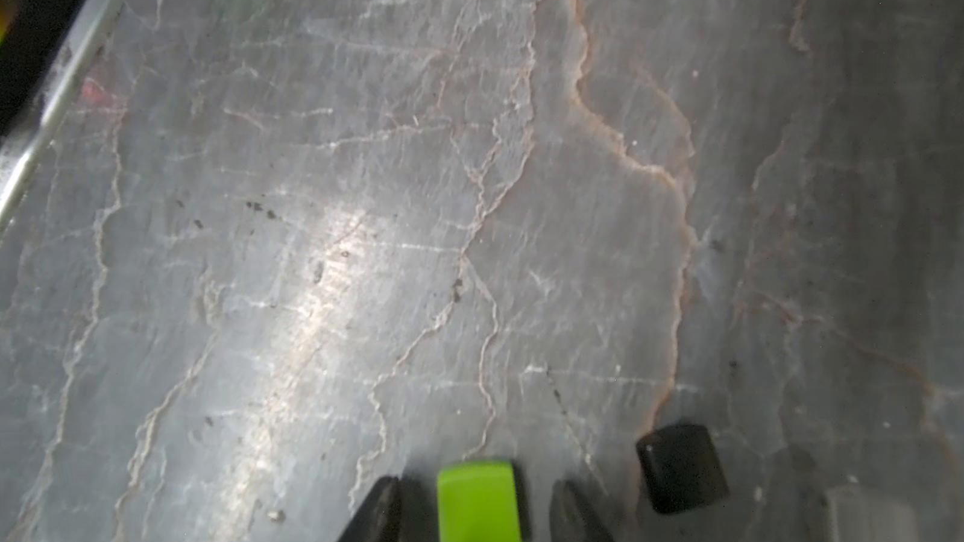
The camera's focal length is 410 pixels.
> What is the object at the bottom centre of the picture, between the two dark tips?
It is a bright green, block-like object with a roughly rectangular shape.
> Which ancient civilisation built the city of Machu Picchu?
The Inca civilisation
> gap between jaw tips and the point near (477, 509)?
Approximately 0.5 cm.
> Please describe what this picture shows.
The picture shows a grey, stone-like surface with pale and rust-coloured veins, with a bright green block-like object between two dark gripper tips at the bottom edge, and a small black object and a pale, translucent-looking one to the right.
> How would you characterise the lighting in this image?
The lighting is uneven, with a bright reflected glare on the left side and a darker area towards the right.
